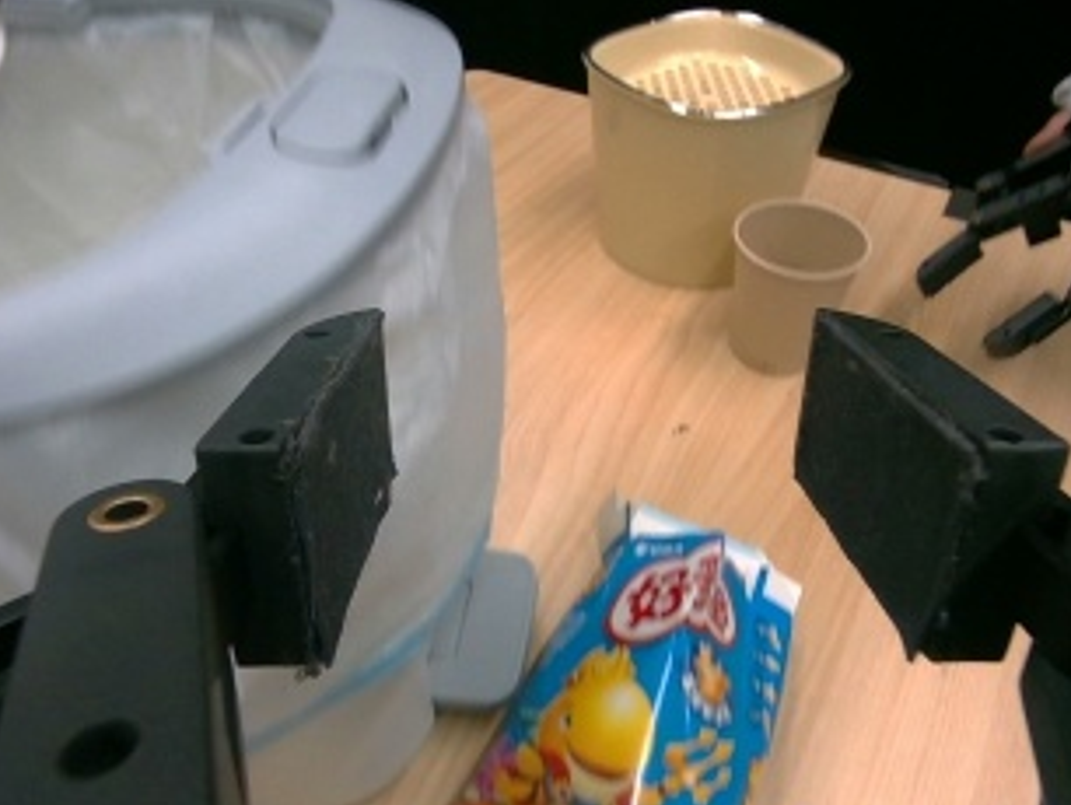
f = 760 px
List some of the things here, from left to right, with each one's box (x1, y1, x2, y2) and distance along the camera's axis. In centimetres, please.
beige plastic cup: [584, 10, 850, 287]; 42.4 cm
beige plastic cup: [728, 200, 872, 374]; 45.9 cm

